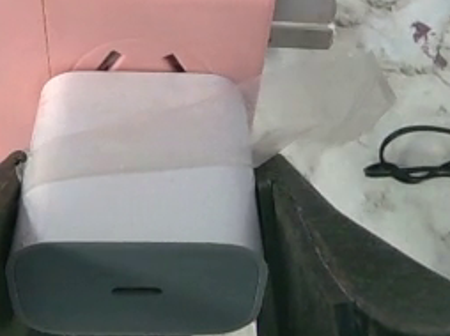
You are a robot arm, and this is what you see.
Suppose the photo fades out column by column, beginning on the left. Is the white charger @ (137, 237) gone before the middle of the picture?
yes
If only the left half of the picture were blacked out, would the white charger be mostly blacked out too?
yes
